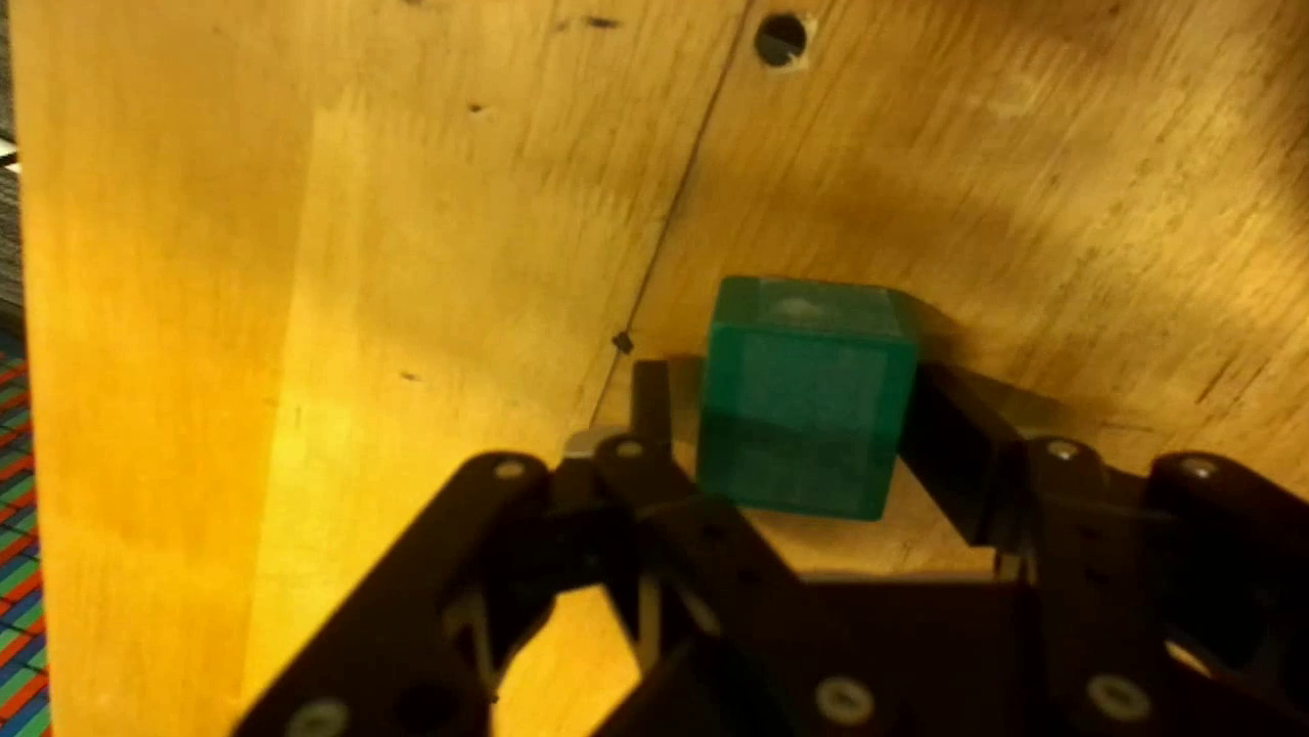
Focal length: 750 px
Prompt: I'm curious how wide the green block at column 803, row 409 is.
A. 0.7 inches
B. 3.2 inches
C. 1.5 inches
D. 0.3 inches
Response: C

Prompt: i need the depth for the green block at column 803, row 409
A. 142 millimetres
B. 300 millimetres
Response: A

